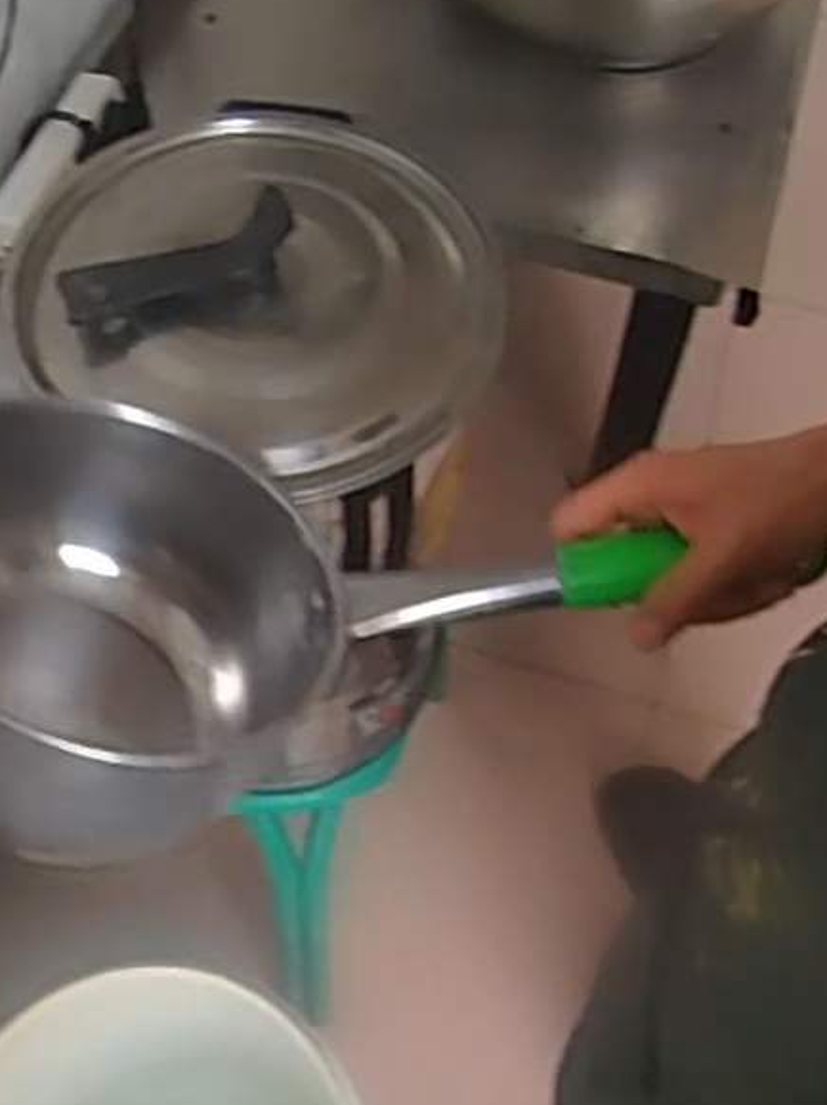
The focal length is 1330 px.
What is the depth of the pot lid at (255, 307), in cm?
68.1
